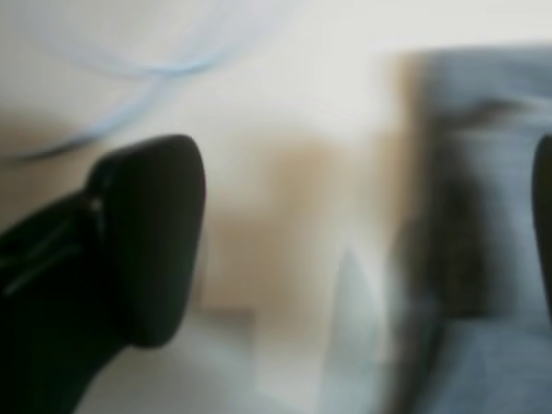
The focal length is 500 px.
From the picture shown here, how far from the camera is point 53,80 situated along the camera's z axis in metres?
0.262

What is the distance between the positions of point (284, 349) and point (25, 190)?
0.148 m

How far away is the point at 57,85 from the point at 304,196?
0.136 m

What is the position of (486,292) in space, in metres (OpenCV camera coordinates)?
(0.079, 0.033, 0.179)

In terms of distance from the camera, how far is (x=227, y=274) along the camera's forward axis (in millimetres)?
222

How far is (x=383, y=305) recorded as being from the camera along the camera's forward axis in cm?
19.5

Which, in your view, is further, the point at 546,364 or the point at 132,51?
the point at 132,51

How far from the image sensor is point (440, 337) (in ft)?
0.610

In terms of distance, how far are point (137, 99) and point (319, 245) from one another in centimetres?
10.9

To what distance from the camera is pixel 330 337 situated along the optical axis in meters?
0.203

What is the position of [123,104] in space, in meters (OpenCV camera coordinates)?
(-0.067, -0.047, 0.246)

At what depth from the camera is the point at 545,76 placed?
6.81 inches

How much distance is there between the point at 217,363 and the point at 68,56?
0.160 meters

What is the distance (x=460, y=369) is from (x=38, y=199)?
206 mm

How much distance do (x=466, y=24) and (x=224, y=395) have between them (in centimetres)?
18.2

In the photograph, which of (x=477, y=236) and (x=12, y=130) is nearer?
(x=477, y=236)

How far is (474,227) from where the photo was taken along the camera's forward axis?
182 millimetres

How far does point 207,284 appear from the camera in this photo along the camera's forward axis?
22.6cm

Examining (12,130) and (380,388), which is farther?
(12,130)

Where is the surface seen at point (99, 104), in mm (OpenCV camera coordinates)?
(-79, -48, 251)

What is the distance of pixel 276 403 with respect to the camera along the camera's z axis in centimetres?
21.1
